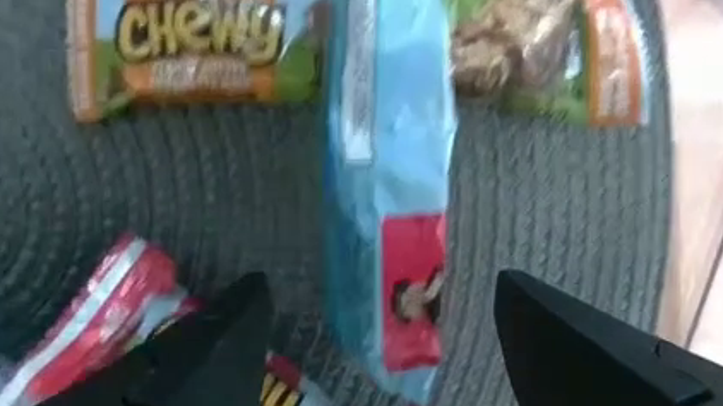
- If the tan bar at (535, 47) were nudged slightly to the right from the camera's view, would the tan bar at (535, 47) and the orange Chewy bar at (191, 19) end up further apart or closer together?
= further apart
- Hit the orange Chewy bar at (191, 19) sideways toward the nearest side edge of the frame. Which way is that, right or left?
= left
